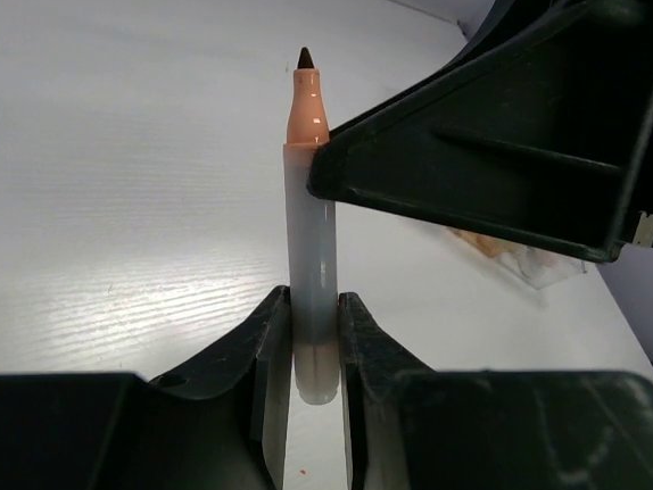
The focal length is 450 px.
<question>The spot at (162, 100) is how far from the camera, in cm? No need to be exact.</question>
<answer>36</answer>
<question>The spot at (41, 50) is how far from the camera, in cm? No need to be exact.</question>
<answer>32</answer>
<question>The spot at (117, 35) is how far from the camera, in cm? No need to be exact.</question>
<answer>37</answer>
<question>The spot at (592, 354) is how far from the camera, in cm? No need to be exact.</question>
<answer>54</answer>
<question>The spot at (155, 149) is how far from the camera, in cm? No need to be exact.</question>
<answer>34</answer>
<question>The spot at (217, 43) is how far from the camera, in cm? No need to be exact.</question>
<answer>43</answer>
